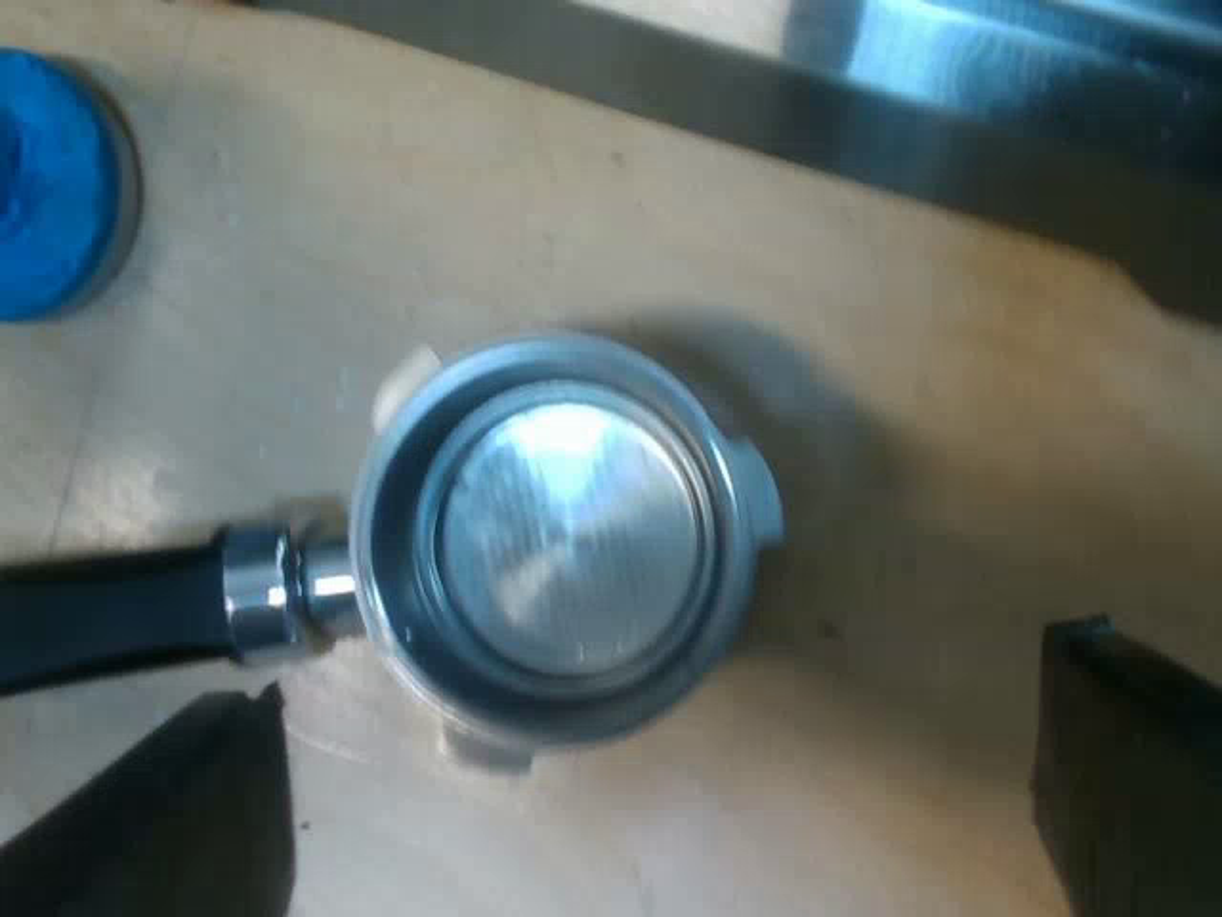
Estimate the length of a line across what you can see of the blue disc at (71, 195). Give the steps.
Real size ≈ 5.0 cm
Edge pixels: (71, 63), (71, 310)
Apparent size = 310 − 63 = 247 px
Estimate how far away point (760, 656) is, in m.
0.20
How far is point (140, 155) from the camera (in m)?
0.22
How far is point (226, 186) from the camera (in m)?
0.22
